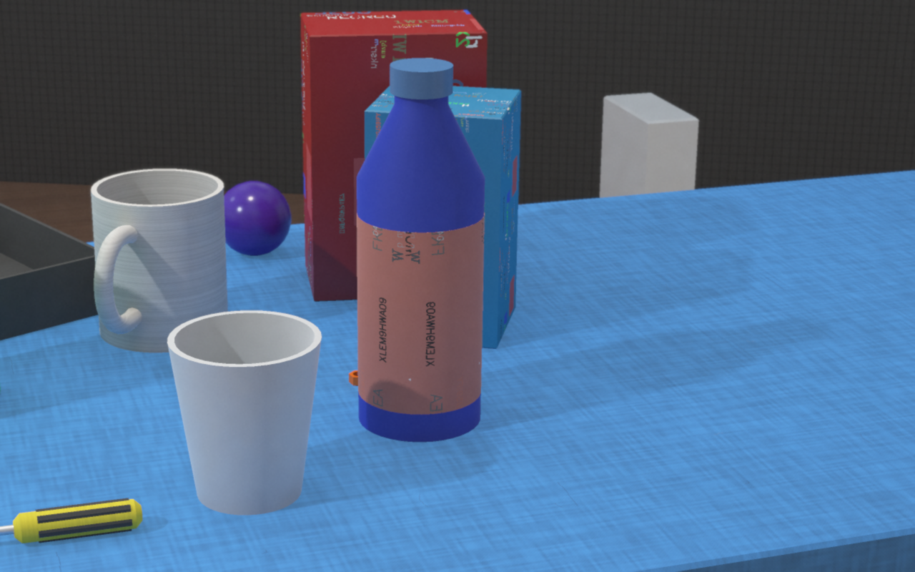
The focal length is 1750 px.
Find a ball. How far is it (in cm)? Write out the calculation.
Position in the image: (255, 218)
Endpoints: (256, 181), (259, 255)
Size in the image = √((259 - 256)² + (255 - 181)²) = 74 px
Real size ≈ 4.7 cm
Depth = focal length · real size / size in the image = 1750 · 4.7 / 74 = 111.1 cm
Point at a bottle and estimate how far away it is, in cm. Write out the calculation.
Position in the image: (420, 265)
Endpoints: (420, 58), (420, 442)
Size in the image = 442 - 58 = 384 px
Real size ≈ 18.8 cm
Depth = focal length · real size / size in the image = 1750 · 18.8 / 384 = 85.7 cm
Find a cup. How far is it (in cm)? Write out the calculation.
Position in the image: (246, 405)
Endpoints: (239, 311), (275, 511)
Size in the image = √((275 - 239)² + (511 - 311)²) = 203 px
Real size ≈ 9.5 cm
Depth = focal length · real size / size in the image = 1750 · 9.5 / 203 = 81.9 cm
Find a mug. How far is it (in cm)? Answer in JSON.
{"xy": [157, 254], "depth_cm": 94.9}
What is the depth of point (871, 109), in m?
4.281
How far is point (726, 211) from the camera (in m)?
1.229
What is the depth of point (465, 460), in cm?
84.3
